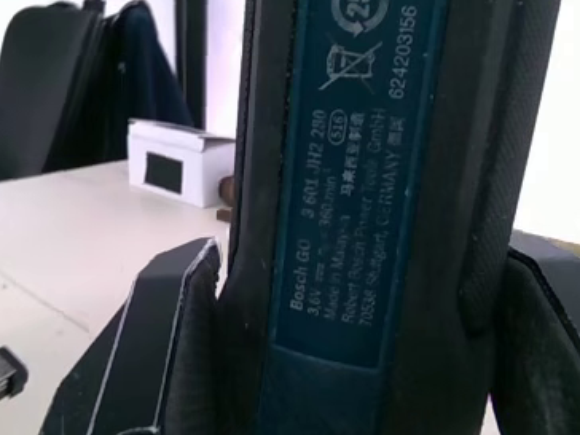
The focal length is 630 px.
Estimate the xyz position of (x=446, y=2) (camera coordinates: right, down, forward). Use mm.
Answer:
(16, -22, 64)

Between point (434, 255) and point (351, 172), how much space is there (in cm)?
1.3

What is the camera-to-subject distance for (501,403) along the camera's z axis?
0.082 metres

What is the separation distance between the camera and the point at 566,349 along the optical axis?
0.066 metres

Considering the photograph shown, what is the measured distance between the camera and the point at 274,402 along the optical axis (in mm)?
78

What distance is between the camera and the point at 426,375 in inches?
2.94

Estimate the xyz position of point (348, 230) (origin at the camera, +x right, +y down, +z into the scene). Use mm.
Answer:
(6, 1, 70)

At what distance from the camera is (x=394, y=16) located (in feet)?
0.212

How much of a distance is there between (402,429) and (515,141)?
0.037 m

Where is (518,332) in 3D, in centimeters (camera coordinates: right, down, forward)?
(2.7, 1.4, 7.6)

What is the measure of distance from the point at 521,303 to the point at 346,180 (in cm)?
2.7

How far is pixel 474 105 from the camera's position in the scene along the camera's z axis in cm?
6.6

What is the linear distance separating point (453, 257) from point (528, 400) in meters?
0.020

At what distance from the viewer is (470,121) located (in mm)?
66

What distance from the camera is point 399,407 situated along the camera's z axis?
0.076m

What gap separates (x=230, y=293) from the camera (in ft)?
0.266

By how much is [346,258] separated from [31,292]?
18.50 inches
